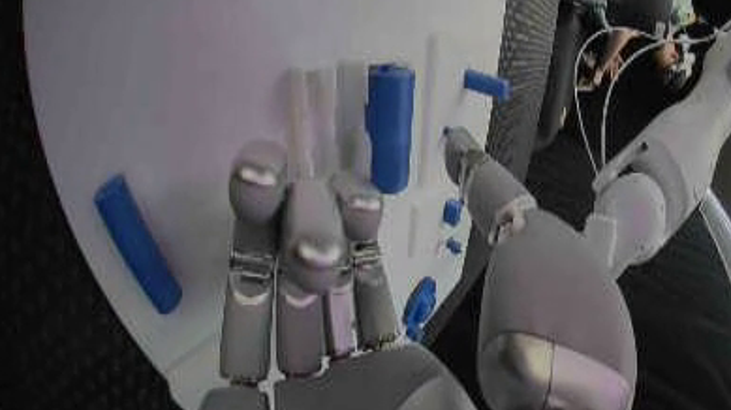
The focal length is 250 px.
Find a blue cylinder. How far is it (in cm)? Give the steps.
Location: (391, 123)
Endpoints: (366, 128), (411, 130)
Size in the image = sqrt((411 - 366)**2 + (130 - 128)**2) = 45 px
True size ~ 2.6 cm
Depth = focal length * true size / size in the image = 250 * 2.6 / 45 = 14.4 cm
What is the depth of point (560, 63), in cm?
114.2
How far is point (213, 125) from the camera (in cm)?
8.9
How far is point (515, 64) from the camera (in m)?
0.358
